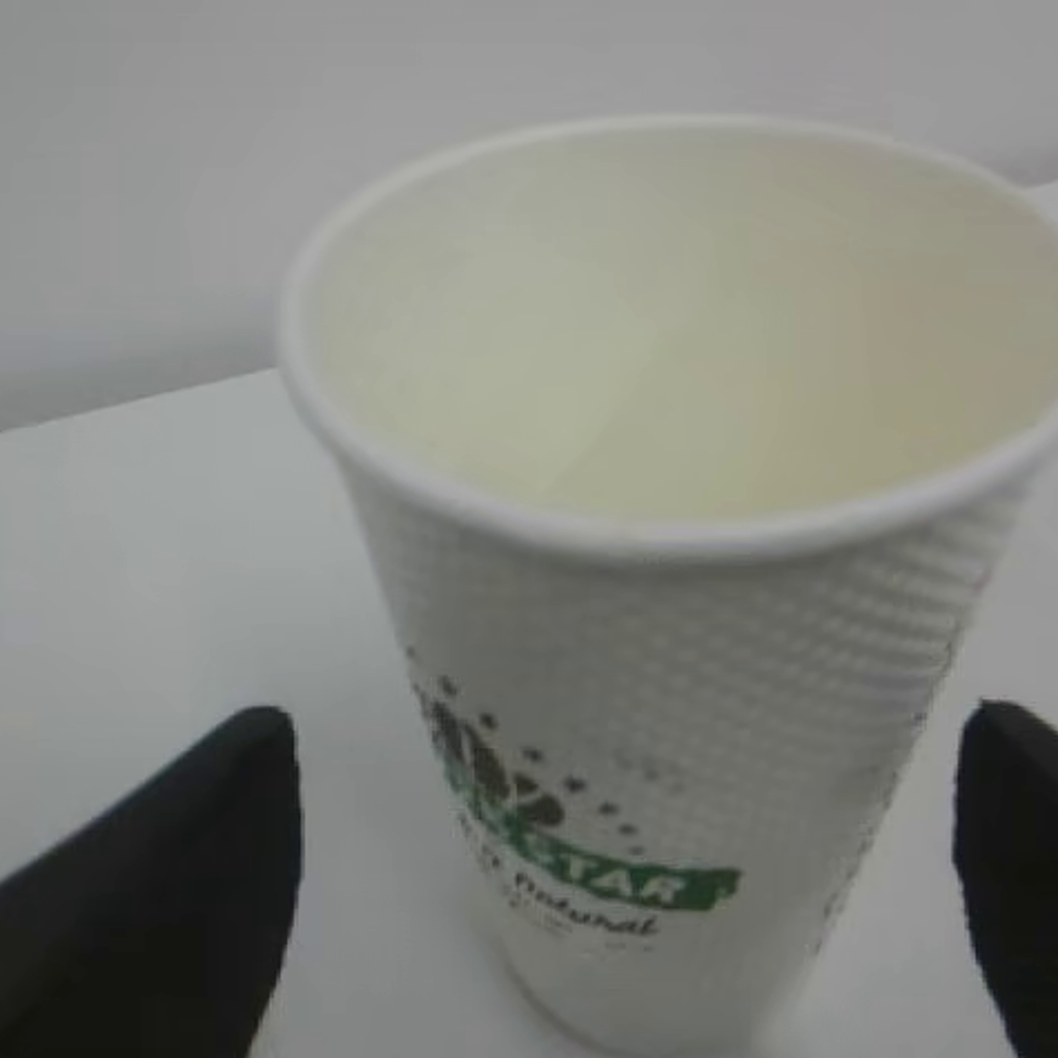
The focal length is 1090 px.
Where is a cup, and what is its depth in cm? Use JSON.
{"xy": [676, 684], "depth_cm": 9.6}
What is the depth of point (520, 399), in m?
0.161
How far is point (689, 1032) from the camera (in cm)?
15.9
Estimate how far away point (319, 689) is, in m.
0.223
